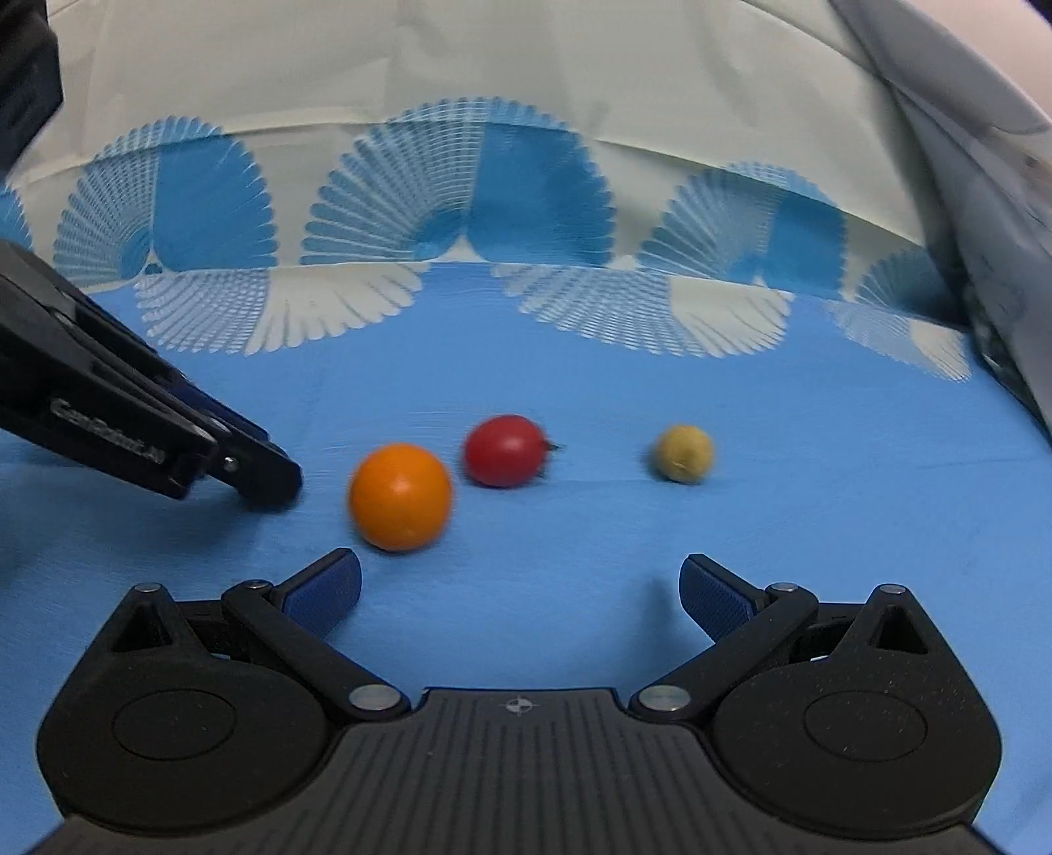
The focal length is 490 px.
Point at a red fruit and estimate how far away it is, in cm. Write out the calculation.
Position in the image: (505, 449)
Edge pixels: (462, 447), (548, 455)
Size in pixels = √((548 − 462)² + (455 − 447)²) = 86 px
Actual size ≈ 3.5 cm
Distance from the camera = focal length × actual size / size in pixels = 490 × 3.5 / 86 = 19.9 cm
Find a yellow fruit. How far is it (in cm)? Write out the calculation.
Position in the image: (682, 452)
Edge pixels: (683, 425), (683, 483)
Size in pixels = 483 − 425 = 58 px
Actual size ≈ 2.6 cm
Distance from the camera = focal length × actual size / size in pixels = 490 × 2.6 / 58 = 22.0 cm
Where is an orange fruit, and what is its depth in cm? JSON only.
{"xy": [400, 495], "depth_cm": 15.8}
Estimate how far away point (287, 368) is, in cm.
25.9
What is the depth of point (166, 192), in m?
0.32
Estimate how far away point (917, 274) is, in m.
0.45
